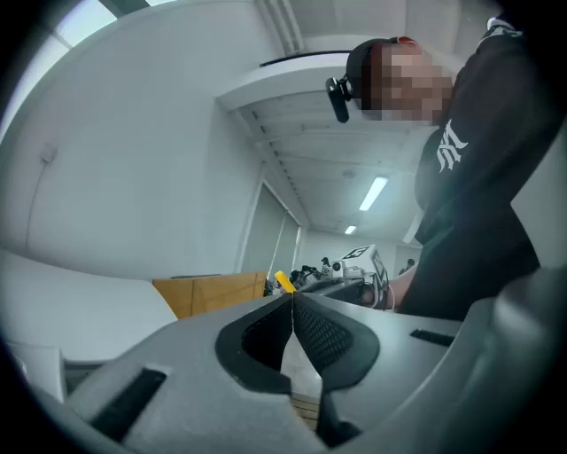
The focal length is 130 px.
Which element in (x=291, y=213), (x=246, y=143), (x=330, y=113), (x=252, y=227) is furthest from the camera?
(x=291, y=213)

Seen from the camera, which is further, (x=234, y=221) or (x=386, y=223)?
(x=386, y=223)

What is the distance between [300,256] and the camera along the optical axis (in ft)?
15.85

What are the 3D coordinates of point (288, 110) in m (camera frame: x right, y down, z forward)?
(0.041, -1.314, 1.232)

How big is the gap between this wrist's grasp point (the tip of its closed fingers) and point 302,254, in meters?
4.87

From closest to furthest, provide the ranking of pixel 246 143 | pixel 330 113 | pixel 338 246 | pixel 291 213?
pixel 330 113
pixel 246 143
pixel 291 213
pixel 338 246

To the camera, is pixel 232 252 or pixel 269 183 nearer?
pixel 232 252

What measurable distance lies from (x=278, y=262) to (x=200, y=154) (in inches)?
126.39

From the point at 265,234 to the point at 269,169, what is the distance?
132.2 centimetres

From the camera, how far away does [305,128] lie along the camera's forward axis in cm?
143.1

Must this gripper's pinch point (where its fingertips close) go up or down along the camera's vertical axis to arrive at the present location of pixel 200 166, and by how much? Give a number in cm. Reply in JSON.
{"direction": "up", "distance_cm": 61.8}

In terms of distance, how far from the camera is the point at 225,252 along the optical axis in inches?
61.19

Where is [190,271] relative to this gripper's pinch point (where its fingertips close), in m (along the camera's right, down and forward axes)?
(-0.925, 0.388, 0.991)

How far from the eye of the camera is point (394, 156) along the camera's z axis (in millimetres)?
1363

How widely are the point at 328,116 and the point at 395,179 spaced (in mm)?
1482

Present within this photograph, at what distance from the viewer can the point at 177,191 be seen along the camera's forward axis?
91.5 centimetres

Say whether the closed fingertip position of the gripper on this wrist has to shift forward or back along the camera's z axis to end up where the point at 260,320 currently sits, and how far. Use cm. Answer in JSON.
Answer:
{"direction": "back", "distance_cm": 4.1}

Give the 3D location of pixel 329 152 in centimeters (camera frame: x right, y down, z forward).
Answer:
(63.4, -106.4, 171.7)

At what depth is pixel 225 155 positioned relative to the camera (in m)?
1.31

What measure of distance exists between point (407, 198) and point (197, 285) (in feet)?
11.46

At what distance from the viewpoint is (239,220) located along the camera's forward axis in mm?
1735

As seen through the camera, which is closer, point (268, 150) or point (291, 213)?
point (268, 150)

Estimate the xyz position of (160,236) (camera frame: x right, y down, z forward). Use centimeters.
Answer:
(-96.6, 7.8, 82.0)

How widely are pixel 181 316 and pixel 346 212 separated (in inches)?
145.35

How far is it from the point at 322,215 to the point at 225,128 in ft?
10.82

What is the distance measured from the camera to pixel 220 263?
1.49 meters

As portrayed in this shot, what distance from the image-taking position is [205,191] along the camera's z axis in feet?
3.87
